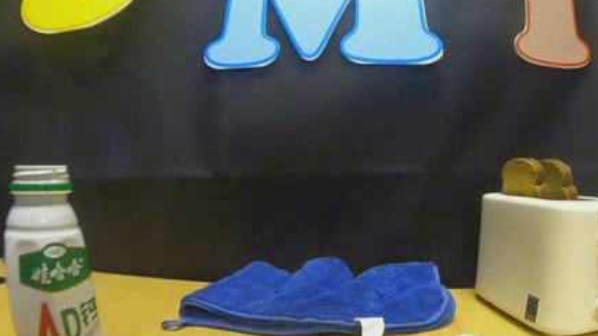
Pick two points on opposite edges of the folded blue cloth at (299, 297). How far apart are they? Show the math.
True span ≈ 31.5 cm
Opposite edges: (183, 297), (451, 297)
Span in pixels = 451 − 183 = 268 px
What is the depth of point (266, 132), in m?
0.628
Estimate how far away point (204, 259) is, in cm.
65.5
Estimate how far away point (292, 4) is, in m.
0.615
